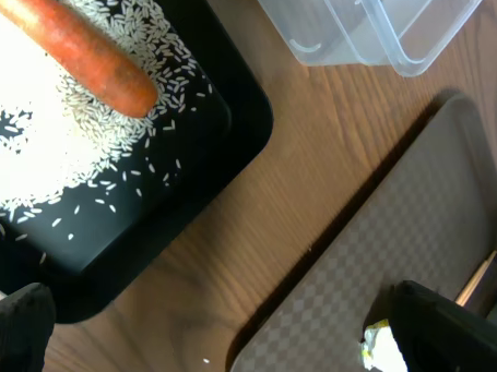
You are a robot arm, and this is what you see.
Input: Measuring the gap starting at the gripper and ending at the carrot, which direction would the ruler point, from the camera's view, left or right?
a: left
b: right
Output: a
Input: If the gripper closed right now aiming at the carrot, on which side of the gripper, from the camera's view, would the carrot be left behind, right or left?
a: left
b: right
Output: a
